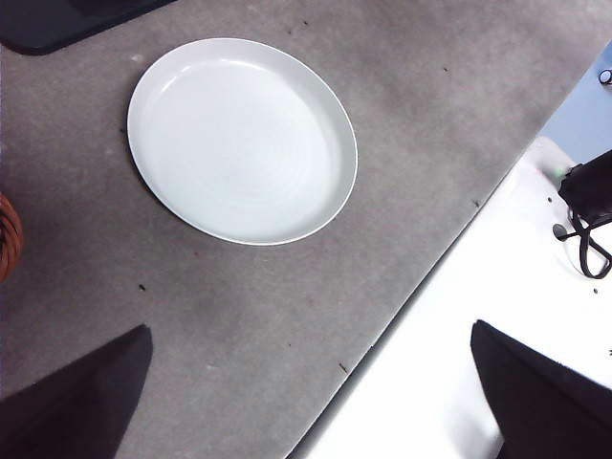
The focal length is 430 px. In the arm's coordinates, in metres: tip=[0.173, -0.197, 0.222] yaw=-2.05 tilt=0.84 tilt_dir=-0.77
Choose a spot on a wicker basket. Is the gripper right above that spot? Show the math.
Wicker basket: at (11, 231)
Going straight down, the gripper lands at: (224, 393)
Error right in the image ≈ -0.127 m
Error up in the image ≈ 0.073 m
Image right, in the arm's axes = (cos(yaw), sin(yaw)) = (cos(-2.05), sin(-2.05)) = (-0.461, -0.887)
Image up, in the arm's axes = (-sin(yaw), cos(yaw)) = (0.887, -0.461)
Move = error right · image right + error up · image up = -0.127 · (-0.461, -0.887) + 0.073 · (0.887, -0.461) = (0.123, 0.079) m
New position = tip + move = (0.173, -0.197) + (0.123, 0.079) = (0.296, -0.118) m
Length of the move = √(0.123² + 0.079²) = 0.146 m
Lined up (within 0.02 m)? 0.146 ≥ 0.02, so no
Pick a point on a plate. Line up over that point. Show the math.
Plate: at (243, 143)
Going straight down, the gripper lands at: (224, 393)
Error right in the image ≈ -0.004 m
Error up in the image ≈ 0.194 m
Image right, in the arm's axes = (cos(yaw), sin(yaw)) = (cos(-2.05), sin(-2.05)) = (-0.461, -0.887)
Image up, in the arm's axes = (-sin(yaw), cos(yaw)) = (0.887, -0.461)
Move = error right · image right + error up · image up = -0.004 · (-0.461, -0.887) + 0.194 · (0.887, -0.461) = (0.174, -0.086) m
New position = tip + move = (0.173, -0.197) + (0.174, -0.086) = (0.347, -0.283) m
Length of the move = √(0.174² + (-0.086)²) = 0.194 m
Lined up before moving (within 0.02 m)? 0.194 ≥ 0.02, so no
